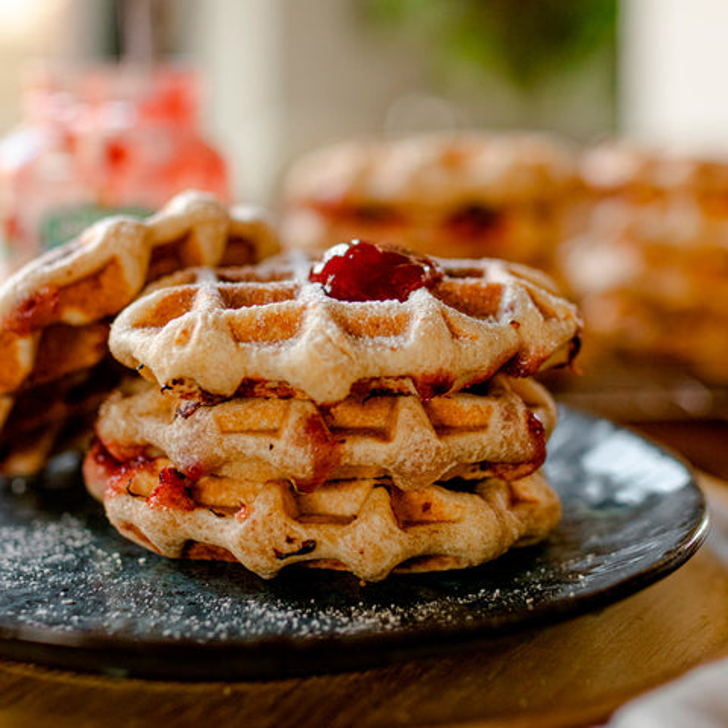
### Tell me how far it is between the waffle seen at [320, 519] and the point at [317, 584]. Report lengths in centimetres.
1.5 centimetres

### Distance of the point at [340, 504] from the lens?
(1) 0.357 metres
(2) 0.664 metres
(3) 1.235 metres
(1)

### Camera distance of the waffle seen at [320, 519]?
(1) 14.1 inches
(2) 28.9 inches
(1)

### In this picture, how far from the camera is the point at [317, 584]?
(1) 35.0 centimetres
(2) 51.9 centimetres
(1)

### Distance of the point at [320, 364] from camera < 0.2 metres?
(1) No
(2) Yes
(1)

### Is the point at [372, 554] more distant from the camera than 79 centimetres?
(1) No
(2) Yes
(1)

